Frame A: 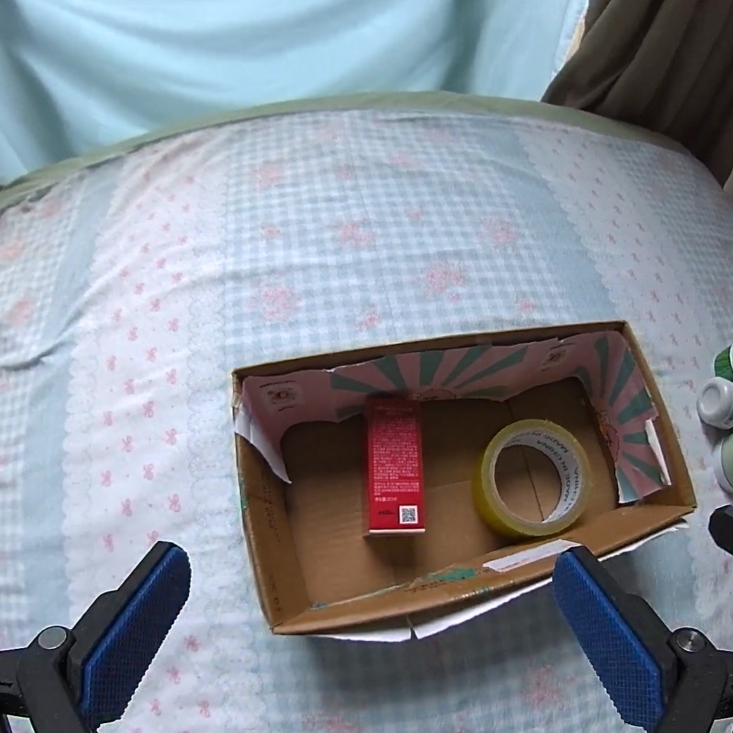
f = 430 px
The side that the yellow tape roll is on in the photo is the right.
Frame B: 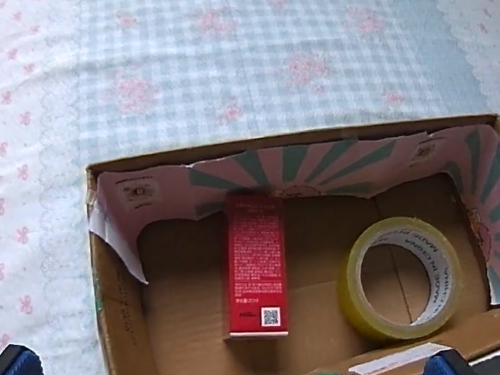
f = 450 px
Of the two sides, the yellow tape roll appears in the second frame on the right.
